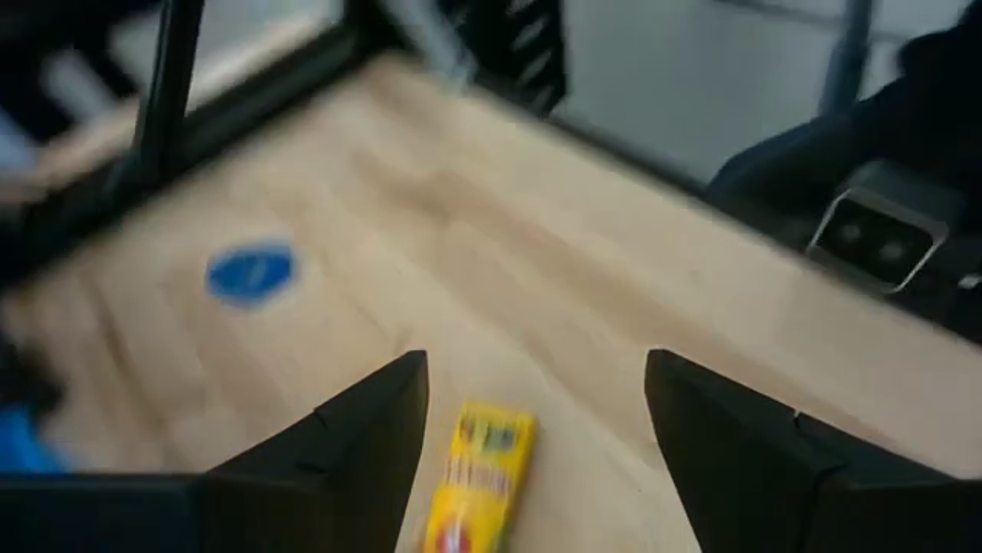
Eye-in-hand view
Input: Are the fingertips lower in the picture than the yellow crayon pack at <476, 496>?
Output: No.
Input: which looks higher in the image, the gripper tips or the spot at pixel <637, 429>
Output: The gripper tips.
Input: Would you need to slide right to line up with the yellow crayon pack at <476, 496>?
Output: No.
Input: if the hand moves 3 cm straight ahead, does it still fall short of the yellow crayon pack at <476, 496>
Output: Yes.
